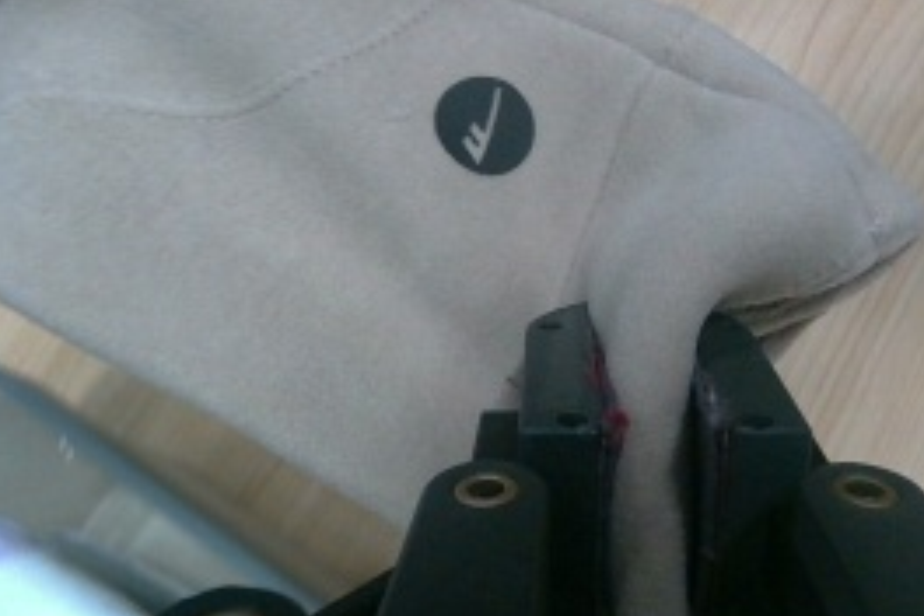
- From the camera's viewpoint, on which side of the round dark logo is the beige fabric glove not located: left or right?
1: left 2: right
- 2: right
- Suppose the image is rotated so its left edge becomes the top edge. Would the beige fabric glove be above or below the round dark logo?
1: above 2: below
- 1: above
